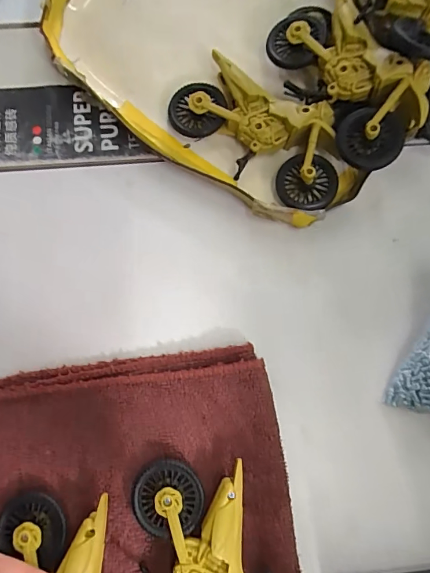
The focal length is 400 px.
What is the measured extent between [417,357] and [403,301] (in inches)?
1.62

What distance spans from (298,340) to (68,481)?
6.22 inches

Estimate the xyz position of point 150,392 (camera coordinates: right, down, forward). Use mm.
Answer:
(-38, 62, 225)

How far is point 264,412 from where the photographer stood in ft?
0.746

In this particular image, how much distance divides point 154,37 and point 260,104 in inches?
4.22

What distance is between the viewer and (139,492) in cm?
20.3

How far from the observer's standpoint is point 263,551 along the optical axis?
20.7 centimetres

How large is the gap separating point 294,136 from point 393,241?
94mm

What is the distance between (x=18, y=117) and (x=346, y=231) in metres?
0.232

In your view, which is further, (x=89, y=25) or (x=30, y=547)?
(x=89, y=25)

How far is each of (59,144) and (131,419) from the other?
0.188 m

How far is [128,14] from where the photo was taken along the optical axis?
0.304 metres

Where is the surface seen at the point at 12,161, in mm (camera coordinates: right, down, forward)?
(-136, -83, 256)

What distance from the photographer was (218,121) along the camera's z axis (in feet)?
0.879

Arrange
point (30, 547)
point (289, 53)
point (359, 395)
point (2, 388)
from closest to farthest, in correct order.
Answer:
point (30, 547)
point (2, 388)
point (359, 395)
point (289, 53)

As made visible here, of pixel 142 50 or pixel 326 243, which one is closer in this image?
pixel 326 243

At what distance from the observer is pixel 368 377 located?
9.87 inches

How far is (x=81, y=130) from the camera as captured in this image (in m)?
0.268

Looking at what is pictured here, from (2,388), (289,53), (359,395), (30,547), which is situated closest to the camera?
(30,547)

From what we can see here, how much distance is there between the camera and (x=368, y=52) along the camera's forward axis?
0.261 metres

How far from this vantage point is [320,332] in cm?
25.4

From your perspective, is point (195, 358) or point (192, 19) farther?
point (192, 19)

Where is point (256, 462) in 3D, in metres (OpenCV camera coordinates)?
(0.023, 0.099, 0.220)
